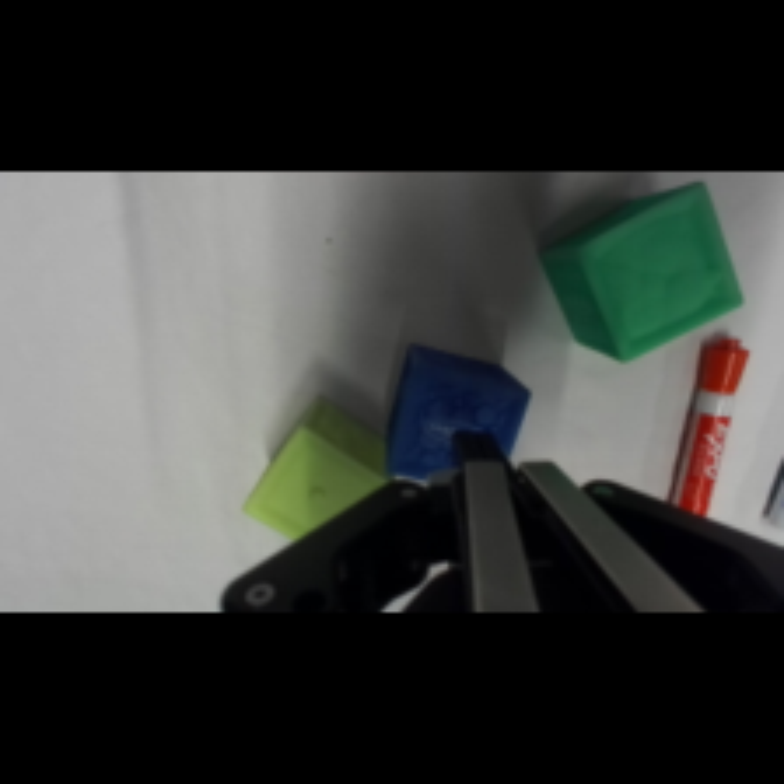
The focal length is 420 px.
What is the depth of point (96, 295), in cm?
23.3
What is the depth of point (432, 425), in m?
0.201
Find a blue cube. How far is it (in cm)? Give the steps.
Pixel: (439, 397)
Endpoints: (398, 408), (516, 438)
Size in pixels = sqrt((516 - 398)**2 + (438 - 408)**2) = 122 px
Real size ~ 5.8 cm
Distance from the camera = focal length * real size / size in pixels = 420 * 5.8 / 122 = 20.0 cm
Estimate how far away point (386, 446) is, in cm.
23.1
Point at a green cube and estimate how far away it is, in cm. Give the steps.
Pixel: (330, 460)
Endpoints: (287, 535), (361, 425)
Size in pixels = sqrt((361 - 287)**2 + (535 - 425)**2) = 133 px
Real size ~ 6.9 cm
Distance from the camera = focal length * real size / size in pixels = 420 * 6.9 / 133 = 21.8 cm
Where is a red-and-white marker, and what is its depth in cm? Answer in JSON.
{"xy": [722, 369], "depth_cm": 23.3}
